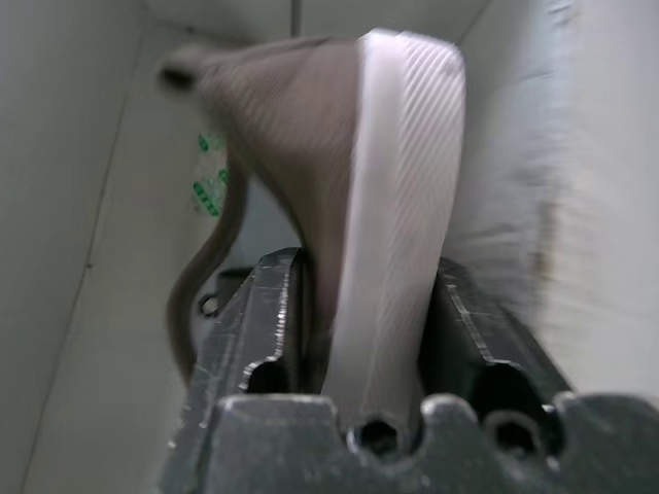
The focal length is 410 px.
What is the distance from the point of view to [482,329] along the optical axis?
0.06 m

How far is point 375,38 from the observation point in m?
0.07

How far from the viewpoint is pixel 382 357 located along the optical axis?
0.07 m

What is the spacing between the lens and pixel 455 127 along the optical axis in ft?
0.23

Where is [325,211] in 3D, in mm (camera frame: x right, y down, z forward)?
(0, -6, 71)

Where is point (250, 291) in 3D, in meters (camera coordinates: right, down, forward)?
(-0.013, 0.008, 0.070)

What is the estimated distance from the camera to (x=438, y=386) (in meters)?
0.07

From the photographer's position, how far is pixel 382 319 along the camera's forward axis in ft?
0.23

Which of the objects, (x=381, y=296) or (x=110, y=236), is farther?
(x=110, y=236)

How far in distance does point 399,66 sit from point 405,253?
0.03 metres

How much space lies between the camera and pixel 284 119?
7.3 cm

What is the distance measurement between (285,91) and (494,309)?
5.2cm

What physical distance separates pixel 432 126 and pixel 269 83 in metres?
0.03

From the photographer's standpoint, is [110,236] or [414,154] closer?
[414,154]

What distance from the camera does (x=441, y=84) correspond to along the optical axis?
0.225ft

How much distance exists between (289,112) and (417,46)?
0.03 metres

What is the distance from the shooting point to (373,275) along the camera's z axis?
0.07 m

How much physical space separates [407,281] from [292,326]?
0.02m

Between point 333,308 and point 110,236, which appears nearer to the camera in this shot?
point 333,308

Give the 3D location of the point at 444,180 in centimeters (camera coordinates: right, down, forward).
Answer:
(2.0, -1.1, 6.9)
